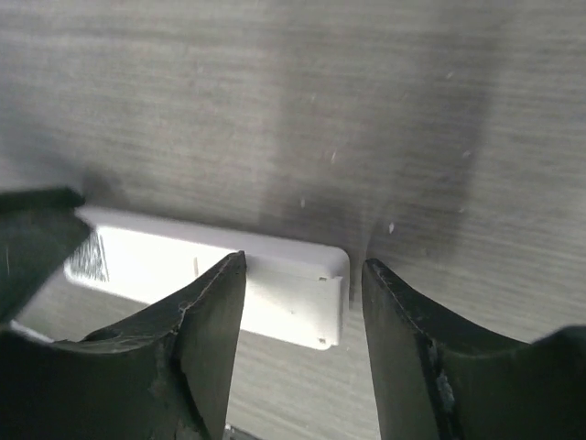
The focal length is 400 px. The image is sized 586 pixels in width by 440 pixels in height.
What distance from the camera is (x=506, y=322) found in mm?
137

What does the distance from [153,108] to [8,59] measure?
0.084m

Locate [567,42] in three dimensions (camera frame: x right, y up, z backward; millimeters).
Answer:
(68, 44, -95)

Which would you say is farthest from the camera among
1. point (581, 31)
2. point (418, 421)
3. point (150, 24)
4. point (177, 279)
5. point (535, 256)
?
point (177, 279)

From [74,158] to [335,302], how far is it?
0.150 meters

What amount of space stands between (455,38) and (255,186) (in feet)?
0.287

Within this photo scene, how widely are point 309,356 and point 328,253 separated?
0.068 m

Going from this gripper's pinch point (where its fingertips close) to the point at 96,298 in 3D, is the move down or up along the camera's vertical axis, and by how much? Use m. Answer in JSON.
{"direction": "down", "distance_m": 0.033}

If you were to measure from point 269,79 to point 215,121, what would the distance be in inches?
1.17

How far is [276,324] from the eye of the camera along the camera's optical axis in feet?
0.509

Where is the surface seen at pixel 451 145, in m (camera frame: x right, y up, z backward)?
(0.048, 0.023, -0.118)

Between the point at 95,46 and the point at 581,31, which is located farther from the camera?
the point at 95,46

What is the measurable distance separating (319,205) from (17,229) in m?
0.124

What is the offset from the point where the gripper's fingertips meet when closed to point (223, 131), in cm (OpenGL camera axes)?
(-3.0, 5.1, -0.4)

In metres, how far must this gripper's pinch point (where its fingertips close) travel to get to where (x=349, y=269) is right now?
0.019

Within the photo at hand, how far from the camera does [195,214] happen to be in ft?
0.593

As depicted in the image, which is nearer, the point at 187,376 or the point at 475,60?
the point at 187,376

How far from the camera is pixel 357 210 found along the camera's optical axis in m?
0.143

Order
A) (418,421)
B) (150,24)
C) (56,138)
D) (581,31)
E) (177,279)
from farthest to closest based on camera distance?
(56,138) → (177,279) → (150,24) → (581,31) → (418,421)

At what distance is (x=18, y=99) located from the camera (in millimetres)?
199

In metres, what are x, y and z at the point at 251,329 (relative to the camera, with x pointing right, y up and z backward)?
(-0.017, -0.045, -0.163)

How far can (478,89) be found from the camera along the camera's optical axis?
108mm

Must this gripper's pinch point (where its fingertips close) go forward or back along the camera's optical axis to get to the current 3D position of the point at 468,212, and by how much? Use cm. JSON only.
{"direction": "back", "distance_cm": 2.4}

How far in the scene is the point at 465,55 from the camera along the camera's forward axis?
10.6 centimetres

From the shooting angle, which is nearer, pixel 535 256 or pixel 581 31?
pixel 581 31

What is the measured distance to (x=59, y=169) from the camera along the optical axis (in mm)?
210

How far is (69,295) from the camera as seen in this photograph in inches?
10.68
